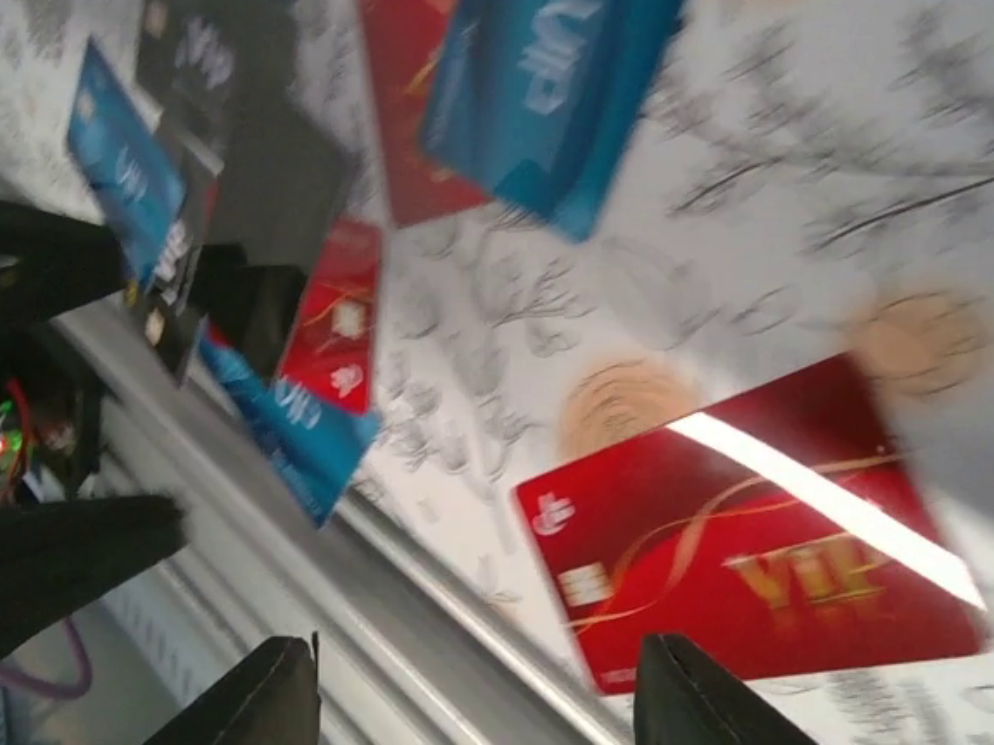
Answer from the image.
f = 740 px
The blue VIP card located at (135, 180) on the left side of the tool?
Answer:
Yes
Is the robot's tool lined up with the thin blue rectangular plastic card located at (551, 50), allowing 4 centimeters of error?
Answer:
No
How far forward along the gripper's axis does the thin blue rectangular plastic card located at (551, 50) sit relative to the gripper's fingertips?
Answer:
Still 95 millimeters.
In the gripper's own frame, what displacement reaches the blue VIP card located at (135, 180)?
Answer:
Move the gripper 132 millimeters left, 31 millimeters up and 209 millimeters forward.
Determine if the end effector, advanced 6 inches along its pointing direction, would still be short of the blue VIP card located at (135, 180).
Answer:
Yes
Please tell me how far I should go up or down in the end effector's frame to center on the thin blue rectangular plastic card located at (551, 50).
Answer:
Go 73 millimeters up.
